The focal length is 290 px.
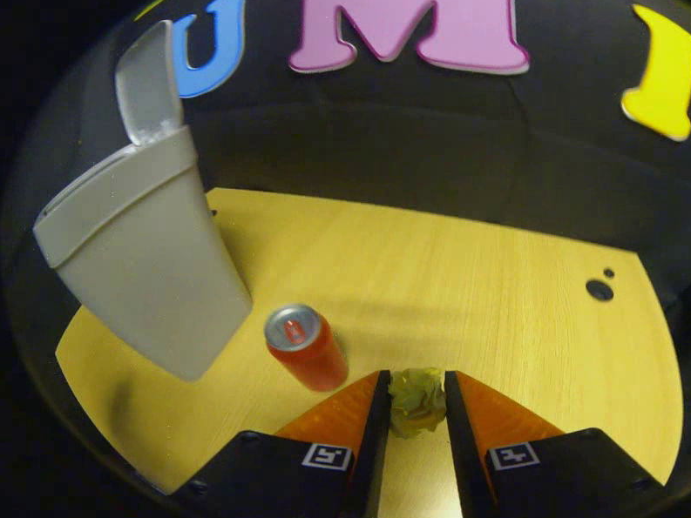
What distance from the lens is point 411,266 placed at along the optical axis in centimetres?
45.1

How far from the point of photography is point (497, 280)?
399mm

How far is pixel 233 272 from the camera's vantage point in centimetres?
36.4

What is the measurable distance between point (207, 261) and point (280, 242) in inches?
9.60

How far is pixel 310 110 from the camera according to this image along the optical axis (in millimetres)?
418

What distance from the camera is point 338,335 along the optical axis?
0.367 metres

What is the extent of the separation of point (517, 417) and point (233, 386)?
357 mm

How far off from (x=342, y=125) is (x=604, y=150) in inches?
17.32

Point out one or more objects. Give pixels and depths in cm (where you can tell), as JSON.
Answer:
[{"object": "wooden table", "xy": [456, 287], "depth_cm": 40.3}, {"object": "yellow-green crumpled paper", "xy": [417, 400], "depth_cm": 11.3}, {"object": "can", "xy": [305, 346], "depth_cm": 24.1}, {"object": "bin", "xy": [137, 260]}]

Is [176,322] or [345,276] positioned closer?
[176,322]

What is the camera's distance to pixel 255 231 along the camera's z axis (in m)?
0.591

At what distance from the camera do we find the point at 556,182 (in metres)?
0.346

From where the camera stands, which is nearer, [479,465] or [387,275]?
[479,465]

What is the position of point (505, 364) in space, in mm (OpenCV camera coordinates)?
(197, 156, 287)

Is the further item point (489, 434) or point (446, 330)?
point (446, 330)

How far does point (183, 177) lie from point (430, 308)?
14.49 inches

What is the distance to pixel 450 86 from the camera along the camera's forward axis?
0.986 feet

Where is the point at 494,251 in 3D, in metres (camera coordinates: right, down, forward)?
(0.269, -0.017, 0.453)
